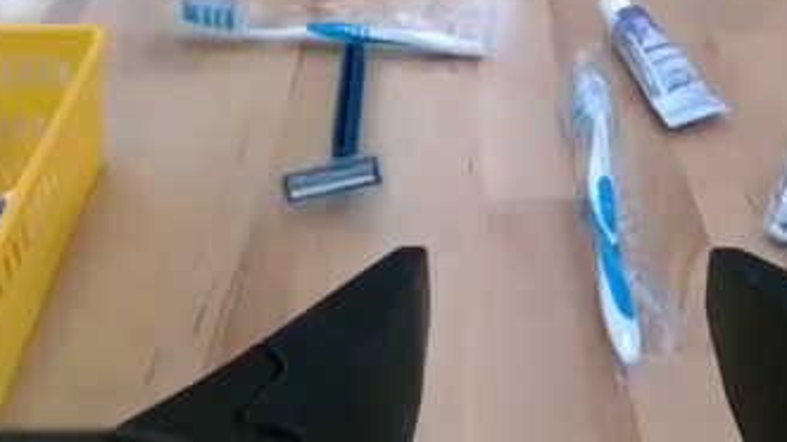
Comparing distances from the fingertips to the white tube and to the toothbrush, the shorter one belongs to the toothbrush.
